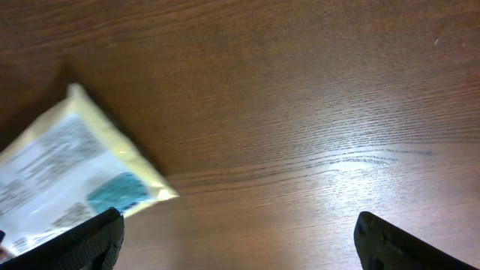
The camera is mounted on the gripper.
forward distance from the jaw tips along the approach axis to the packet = 4.6 inches
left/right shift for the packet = left 5.9 inches
